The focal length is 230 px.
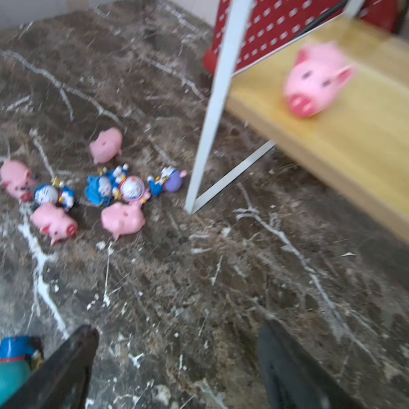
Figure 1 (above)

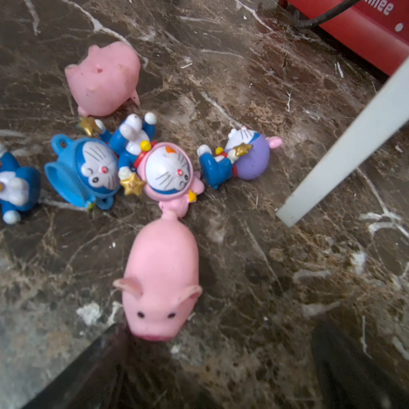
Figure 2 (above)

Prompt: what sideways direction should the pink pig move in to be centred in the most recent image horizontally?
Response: right

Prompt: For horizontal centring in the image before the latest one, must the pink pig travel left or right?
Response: left

